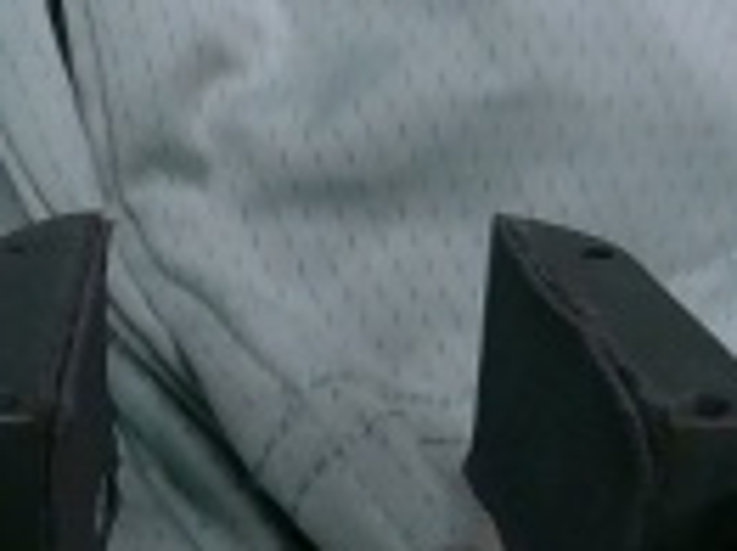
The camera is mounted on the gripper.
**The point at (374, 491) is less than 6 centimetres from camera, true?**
no

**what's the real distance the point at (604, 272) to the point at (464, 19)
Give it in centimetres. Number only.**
5.0

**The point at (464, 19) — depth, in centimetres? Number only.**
13.5

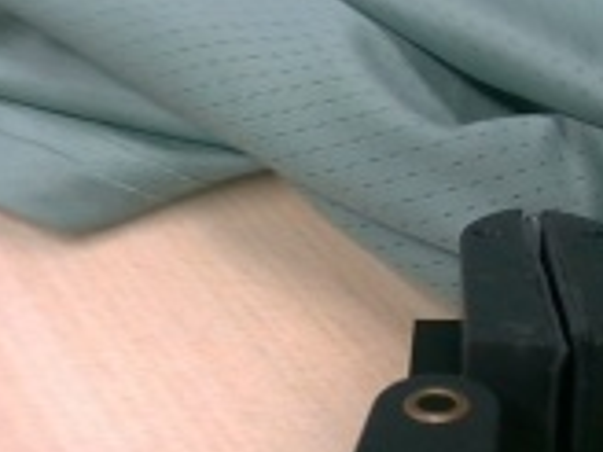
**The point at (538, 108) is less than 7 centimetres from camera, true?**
no

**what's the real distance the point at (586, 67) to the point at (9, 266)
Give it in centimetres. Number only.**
10.1

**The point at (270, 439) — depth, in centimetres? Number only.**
12.0

